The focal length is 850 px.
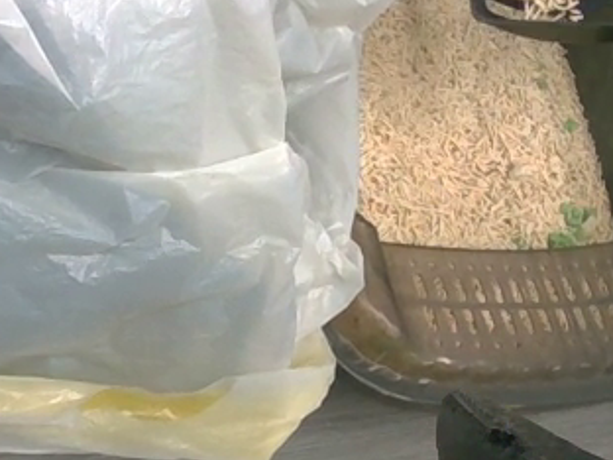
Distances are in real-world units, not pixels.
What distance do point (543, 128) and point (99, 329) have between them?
0.40 metres

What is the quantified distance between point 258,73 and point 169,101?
0.02 m

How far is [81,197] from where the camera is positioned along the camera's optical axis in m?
0.16

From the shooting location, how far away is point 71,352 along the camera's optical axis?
180 millimetres

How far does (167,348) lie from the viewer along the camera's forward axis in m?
0.19

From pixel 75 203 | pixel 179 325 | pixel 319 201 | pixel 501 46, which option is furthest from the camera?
pixel 501 46

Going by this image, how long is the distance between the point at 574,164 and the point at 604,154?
0.02 metres

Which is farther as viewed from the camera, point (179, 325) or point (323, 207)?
point (323, 207)

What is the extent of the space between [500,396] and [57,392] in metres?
0.24

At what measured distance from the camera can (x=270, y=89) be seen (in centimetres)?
17.2

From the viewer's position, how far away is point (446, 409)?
0.14 metres

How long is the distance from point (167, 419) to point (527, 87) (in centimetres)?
39.3

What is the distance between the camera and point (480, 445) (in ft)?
0.41

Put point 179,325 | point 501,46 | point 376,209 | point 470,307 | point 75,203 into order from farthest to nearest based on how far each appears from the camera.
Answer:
point 501,46
point 376,209
point 470,307
point 179,325
point 75,203

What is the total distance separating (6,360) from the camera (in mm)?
174

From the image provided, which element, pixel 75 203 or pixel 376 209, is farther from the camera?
pixel 376 209

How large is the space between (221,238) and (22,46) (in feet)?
0.19

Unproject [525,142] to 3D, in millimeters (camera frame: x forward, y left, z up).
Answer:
(513, -124, 49)

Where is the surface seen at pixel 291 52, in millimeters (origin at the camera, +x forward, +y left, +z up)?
(195, 4, 40)

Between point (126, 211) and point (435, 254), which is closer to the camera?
point (126, 211)

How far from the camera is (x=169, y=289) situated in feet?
0.58

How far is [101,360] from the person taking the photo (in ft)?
0.60

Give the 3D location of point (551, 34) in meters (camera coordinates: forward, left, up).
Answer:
(0.390, -0.104, 0.084)
